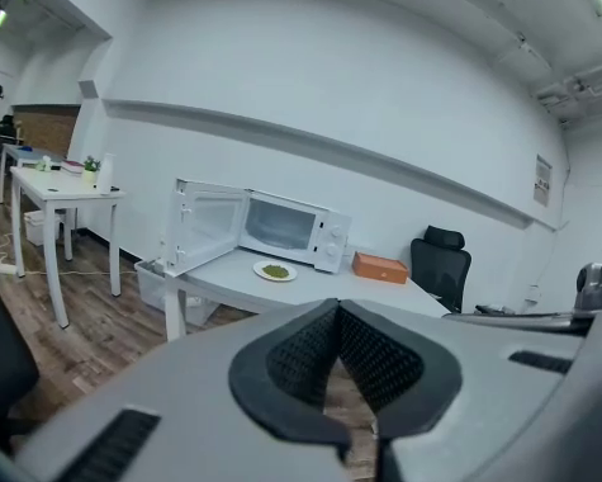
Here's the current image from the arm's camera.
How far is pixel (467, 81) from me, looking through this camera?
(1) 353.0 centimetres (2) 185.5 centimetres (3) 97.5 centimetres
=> (3)
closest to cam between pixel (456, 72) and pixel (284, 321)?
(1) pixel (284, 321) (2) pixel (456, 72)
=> (1)
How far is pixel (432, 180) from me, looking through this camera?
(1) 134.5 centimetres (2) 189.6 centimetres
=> (1)
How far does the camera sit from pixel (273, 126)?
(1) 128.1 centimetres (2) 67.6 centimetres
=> (1)
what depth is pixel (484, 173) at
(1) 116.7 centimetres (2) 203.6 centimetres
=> (1)
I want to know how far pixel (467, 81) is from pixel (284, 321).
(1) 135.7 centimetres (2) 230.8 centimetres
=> (2)
